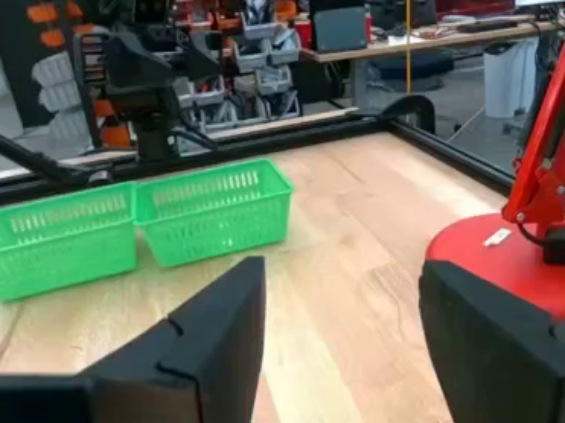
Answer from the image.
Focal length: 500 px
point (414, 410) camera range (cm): 28.5
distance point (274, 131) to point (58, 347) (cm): 51.8
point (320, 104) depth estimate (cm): 420.3
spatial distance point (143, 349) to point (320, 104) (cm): 425.9
